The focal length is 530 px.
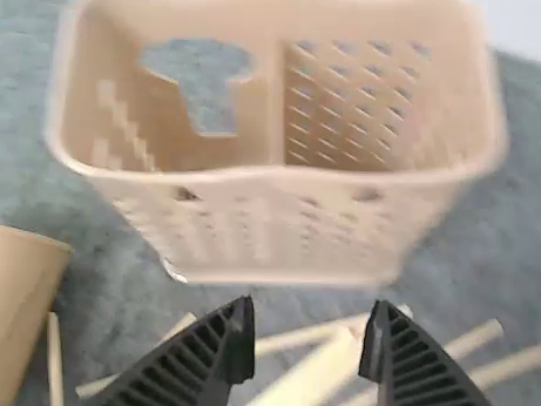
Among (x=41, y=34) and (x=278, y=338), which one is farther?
(x=41, y=34)

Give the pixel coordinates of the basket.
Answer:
(283, 210)

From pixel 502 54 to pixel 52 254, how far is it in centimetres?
31.7

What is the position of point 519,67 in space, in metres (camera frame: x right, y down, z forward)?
(0.169, -0.092, 0.366)

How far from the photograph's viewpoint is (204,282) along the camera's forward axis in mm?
322

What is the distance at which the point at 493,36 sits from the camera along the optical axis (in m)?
0.38

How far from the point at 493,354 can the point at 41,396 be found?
0.838ft

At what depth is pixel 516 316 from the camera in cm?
30.7

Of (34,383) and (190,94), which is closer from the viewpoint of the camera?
(34,383)

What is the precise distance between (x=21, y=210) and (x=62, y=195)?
2.7 centimetres

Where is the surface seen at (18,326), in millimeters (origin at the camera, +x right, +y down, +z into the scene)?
(-134, 66, 283)

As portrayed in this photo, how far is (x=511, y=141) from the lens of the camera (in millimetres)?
346

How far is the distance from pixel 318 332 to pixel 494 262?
11.4cm

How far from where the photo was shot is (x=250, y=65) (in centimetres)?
37.0

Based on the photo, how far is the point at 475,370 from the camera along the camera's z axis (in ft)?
0.97

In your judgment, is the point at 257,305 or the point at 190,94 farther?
the point at 190,94

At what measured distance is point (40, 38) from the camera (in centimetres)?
38.5

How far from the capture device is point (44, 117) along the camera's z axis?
0.36m
